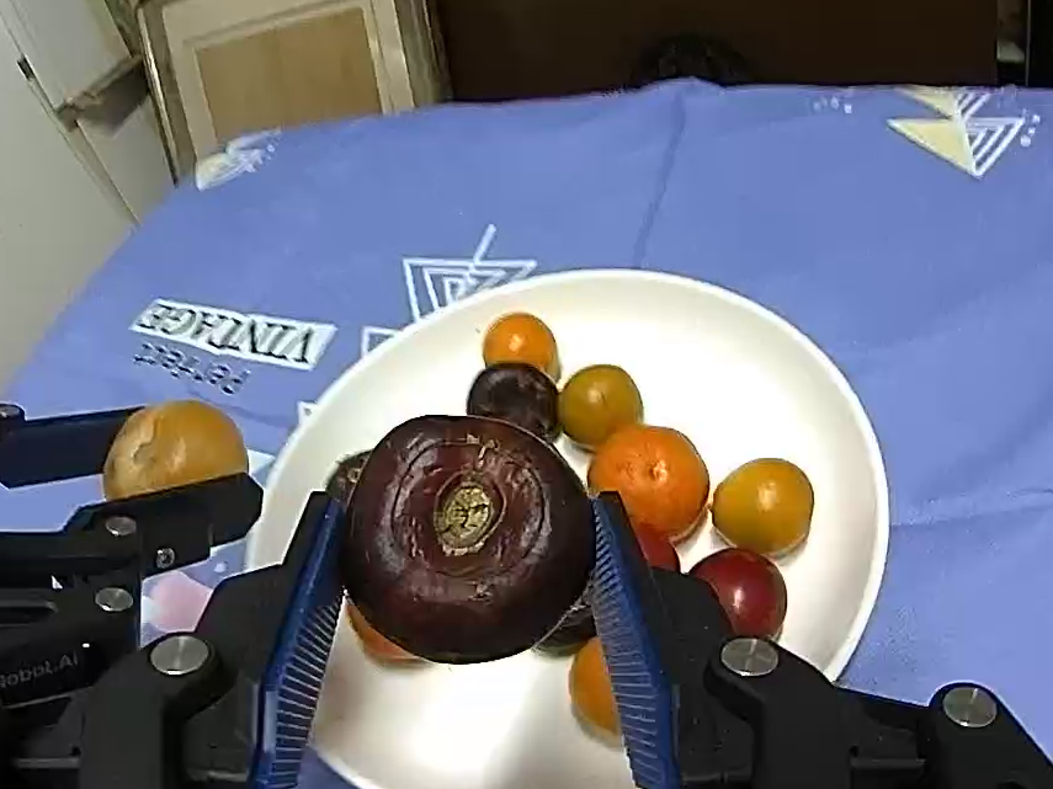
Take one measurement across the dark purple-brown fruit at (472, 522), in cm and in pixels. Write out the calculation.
True span ≈ 3.9 cm
Edges: (451, 662), (489, 418)
Span in pixels = sqrt((489 - 451)^2 + (662 - 418)^2) = 247 px
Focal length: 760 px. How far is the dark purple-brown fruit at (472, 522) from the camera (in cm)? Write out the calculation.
Depth = focal length * true span / span in pixels = 760 * 3.9 / 247 = 12.0 cm
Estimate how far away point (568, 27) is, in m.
1.057
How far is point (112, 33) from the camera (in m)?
1.336
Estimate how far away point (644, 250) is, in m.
0.415
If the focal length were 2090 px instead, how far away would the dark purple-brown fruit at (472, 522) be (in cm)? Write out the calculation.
Depth = focal length * true span / span in pixels = 2090 * 3.9 / 247 = 33.0 cm
